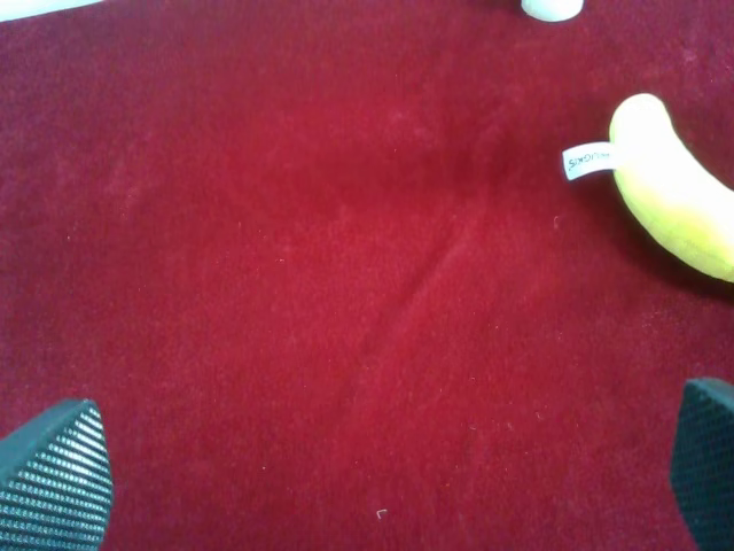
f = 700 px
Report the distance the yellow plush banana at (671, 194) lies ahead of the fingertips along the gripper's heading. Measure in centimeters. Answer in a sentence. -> The fingertips would come level with the yellow plush banana at (671, 194) after a forward move of 31 cm.
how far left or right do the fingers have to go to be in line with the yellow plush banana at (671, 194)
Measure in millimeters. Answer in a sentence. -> Measured left/right from the fingertips, the yellow plush banana at (671, 194) sits 182 mm right.
